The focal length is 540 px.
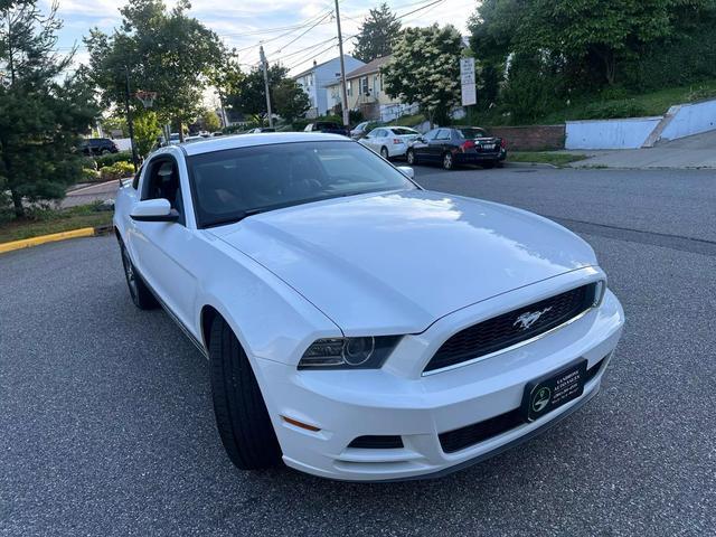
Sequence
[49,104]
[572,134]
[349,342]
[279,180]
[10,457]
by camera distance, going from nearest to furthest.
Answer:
[349,342]
[10,457]
[279,180]
[49,104]
[572,134]

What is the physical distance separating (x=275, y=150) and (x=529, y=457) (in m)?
2.63

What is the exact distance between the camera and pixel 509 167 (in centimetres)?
1770

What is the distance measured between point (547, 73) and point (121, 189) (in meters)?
22.8

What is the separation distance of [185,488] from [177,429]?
1.90ft

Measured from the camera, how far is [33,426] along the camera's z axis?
3.26 m

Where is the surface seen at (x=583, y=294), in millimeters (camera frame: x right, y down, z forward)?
(1069, 125, 2551)

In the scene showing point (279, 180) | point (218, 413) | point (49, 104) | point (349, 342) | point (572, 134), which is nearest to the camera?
point (349, 342)

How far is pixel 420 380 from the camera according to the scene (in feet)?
6.60

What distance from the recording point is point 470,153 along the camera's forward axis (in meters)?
17.3

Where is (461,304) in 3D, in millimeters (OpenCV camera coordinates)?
(402, 141, 2090)

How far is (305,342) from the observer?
204cm

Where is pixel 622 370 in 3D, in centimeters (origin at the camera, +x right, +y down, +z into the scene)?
(167, 65, 340)

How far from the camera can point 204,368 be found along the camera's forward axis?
12.5ft

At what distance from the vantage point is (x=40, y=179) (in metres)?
11.0

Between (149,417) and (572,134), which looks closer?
(149,417)

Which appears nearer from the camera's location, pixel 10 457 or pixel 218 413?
pixel 218 413

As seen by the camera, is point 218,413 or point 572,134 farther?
point 572,134

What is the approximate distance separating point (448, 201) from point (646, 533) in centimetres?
211

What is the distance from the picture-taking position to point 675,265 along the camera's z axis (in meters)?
5.50

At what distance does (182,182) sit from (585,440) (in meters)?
2.84

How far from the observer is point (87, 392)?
3.65 metres

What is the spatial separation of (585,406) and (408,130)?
67.0 feet
